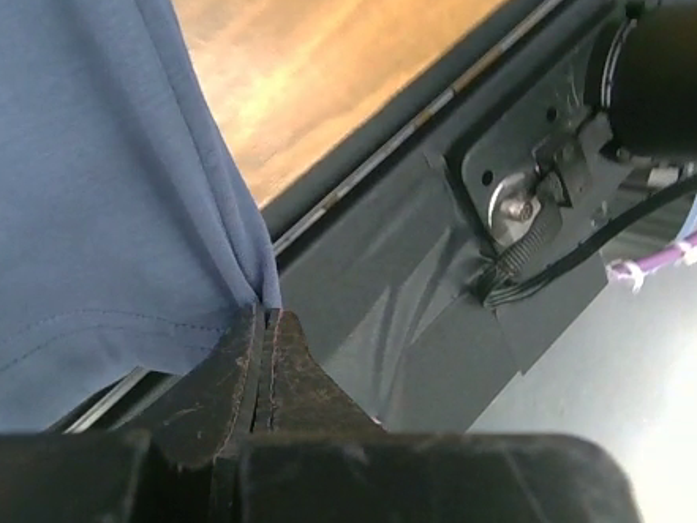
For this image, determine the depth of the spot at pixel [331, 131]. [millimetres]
approximately 204 millimetres

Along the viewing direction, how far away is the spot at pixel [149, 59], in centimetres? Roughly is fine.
approximately 15 centimetres

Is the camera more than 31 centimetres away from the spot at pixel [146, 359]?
no

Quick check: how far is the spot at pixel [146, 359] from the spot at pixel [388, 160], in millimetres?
approximately 110 millimetres

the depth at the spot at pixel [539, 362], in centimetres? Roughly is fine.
approximately 30 centimetres

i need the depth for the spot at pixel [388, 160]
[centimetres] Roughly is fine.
approximately 23 centimetres

